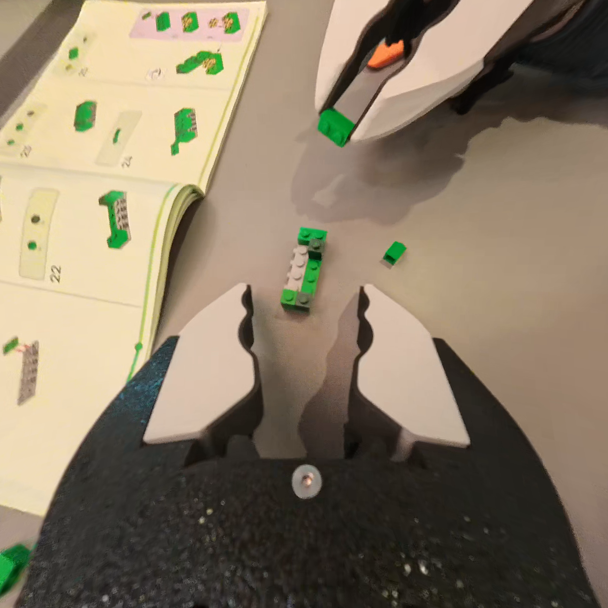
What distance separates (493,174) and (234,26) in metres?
0.248

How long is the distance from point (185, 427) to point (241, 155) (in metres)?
0.184

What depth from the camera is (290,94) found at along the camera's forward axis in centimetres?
19.7

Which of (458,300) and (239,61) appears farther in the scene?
(239,61)

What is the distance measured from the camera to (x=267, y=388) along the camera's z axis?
0.446 feet

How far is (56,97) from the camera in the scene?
20.8 cm

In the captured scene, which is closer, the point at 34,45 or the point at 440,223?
the point at 440,223

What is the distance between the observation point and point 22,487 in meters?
0.126

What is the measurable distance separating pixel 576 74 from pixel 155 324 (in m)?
0.315

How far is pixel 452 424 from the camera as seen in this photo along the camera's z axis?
0.210 ft

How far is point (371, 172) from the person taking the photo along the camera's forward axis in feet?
0.564

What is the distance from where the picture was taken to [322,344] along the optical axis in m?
0.141

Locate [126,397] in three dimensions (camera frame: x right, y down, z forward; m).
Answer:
(-0.049, 0.025, 0.070)

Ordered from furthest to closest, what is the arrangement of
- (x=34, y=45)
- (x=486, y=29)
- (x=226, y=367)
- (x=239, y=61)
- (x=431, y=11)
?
(x=34, y=45) → (x=239, y=61) → (x=431, y=11) → (x=486, y=29) → (x=226, y=367)

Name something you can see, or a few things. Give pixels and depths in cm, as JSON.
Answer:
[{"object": "green brick", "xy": [335, 126], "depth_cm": 12.2}, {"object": "grey table", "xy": [493, 263], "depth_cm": 14.8}, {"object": "green-and-grey brick assembly", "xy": [304, 271], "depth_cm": 14.7}, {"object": "open instruction booklet", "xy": [115, 164], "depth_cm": 18.3}]

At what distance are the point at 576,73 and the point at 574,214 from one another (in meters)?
0.104

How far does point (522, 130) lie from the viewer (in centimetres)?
17.4

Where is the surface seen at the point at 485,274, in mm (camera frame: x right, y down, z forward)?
(105, -17, 147)
